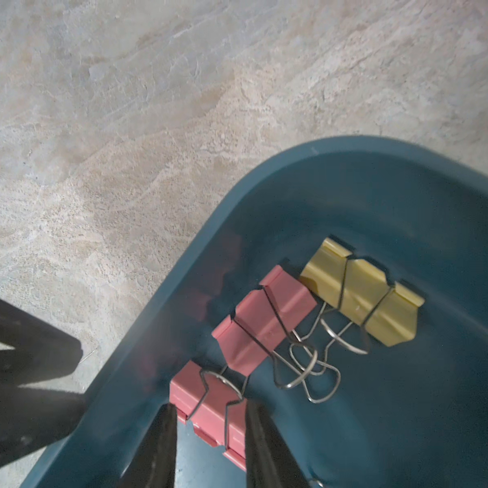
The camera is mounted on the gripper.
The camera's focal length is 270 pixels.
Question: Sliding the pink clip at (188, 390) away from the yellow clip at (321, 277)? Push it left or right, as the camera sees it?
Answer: left

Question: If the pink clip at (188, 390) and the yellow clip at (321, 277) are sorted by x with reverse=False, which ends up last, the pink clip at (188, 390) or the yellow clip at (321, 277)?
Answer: the yellow clip

